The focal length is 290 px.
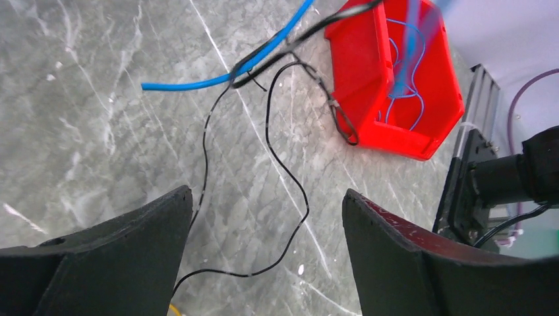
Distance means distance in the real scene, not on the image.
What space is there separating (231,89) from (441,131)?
22.7 cm

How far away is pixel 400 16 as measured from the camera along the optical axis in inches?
13.16

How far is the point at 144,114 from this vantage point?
20.6 centimetres

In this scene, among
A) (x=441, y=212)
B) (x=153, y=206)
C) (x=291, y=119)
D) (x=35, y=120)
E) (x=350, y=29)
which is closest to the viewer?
(x=153, y=206)

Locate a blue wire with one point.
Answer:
[224,78]

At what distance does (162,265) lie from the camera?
11.1 cm

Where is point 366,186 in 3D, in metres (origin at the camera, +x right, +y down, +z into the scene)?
(0.093, 0.029, 0.304)

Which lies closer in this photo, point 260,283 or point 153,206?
point 153,206

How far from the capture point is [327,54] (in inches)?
12.98

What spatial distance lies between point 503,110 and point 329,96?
0.46m

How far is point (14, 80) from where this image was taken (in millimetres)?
172

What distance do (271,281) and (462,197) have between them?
0.30 m

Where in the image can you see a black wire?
(293,177)

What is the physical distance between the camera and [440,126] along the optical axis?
1.011 ft

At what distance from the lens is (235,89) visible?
0.25 metres

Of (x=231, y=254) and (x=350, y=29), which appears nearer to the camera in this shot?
(x=231, y=254)

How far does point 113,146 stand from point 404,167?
308 mm

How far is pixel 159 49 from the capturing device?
0.739 feet

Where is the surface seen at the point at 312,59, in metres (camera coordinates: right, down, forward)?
(0.038, -0.111, 0.314)
